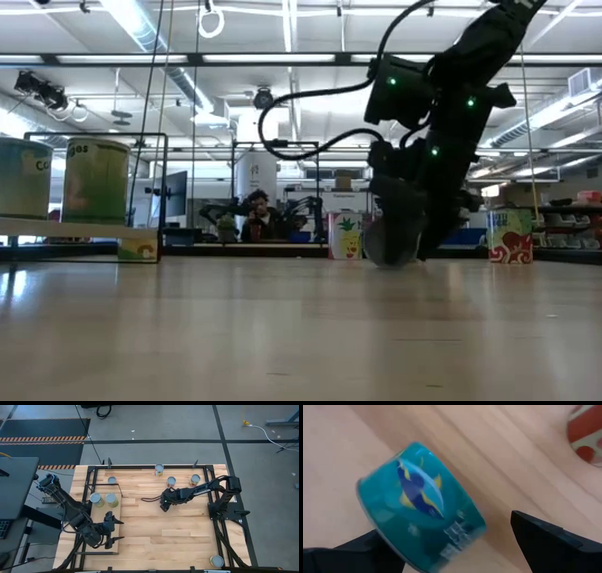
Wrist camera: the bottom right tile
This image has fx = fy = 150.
measured fingertip distance to the teal can at (420, 508) ... 2 inches
